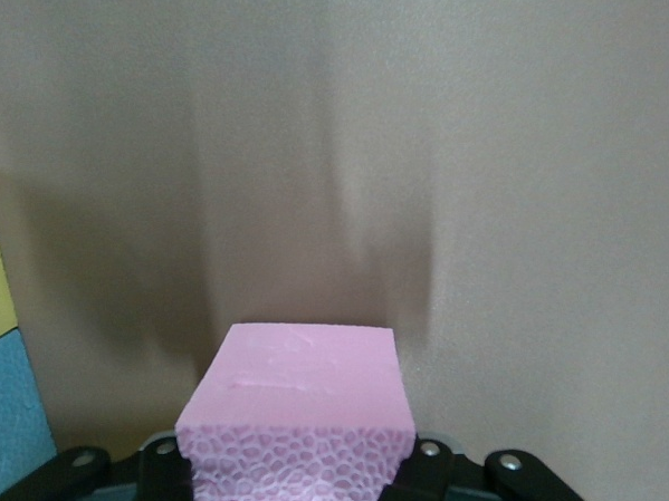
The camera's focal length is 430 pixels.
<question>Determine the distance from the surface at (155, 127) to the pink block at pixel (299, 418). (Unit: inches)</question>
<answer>4.2 in.</answer>
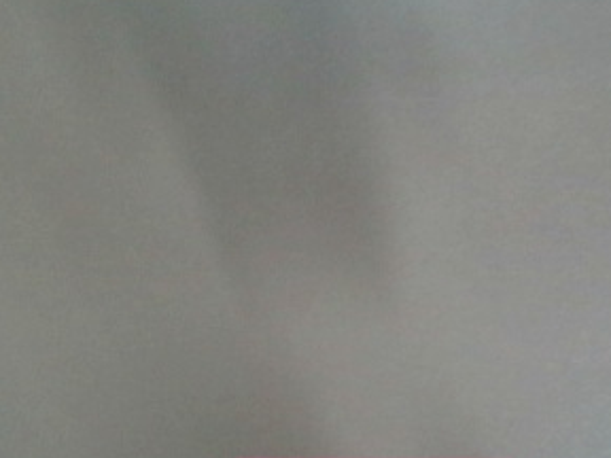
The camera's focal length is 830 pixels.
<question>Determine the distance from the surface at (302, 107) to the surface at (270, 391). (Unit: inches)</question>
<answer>4.9 in.</answer>
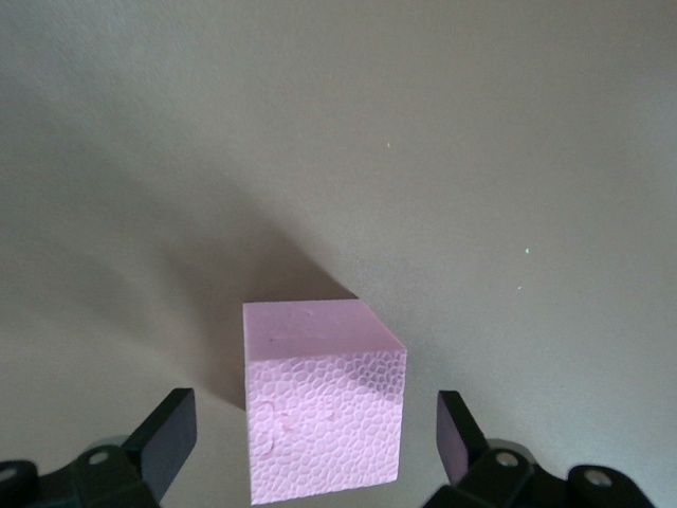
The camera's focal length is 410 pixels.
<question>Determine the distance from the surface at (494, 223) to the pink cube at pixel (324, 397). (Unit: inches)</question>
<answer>5.3 in.</answer>
